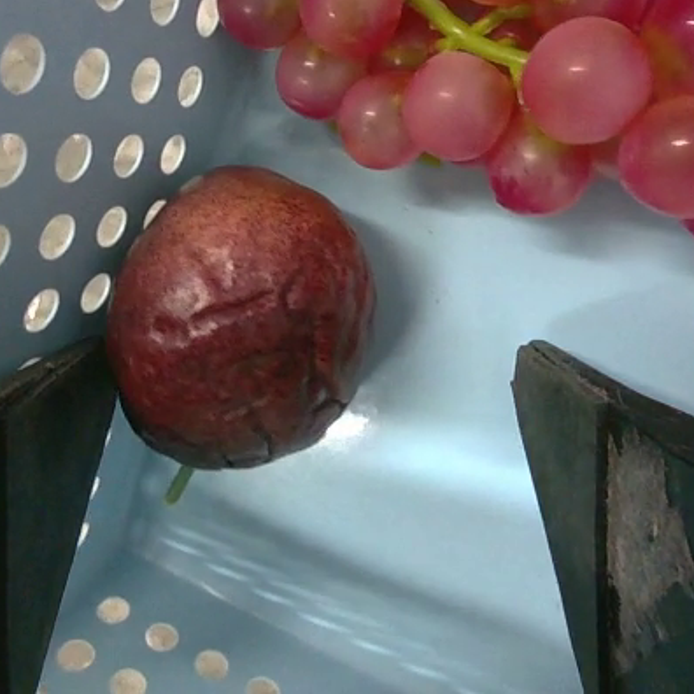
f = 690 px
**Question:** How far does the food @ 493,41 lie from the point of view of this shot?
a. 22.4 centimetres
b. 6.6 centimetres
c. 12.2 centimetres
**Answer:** c

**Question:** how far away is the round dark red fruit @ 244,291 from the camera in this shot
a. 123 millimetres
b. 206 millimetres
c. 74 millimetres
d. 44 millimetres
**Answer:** a

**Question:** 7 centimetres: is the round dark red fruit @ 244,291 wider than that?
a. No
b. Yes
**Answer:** a

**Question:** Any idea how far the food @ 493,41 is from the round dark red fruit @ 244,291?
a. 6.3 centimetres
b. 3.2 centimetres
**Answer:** a

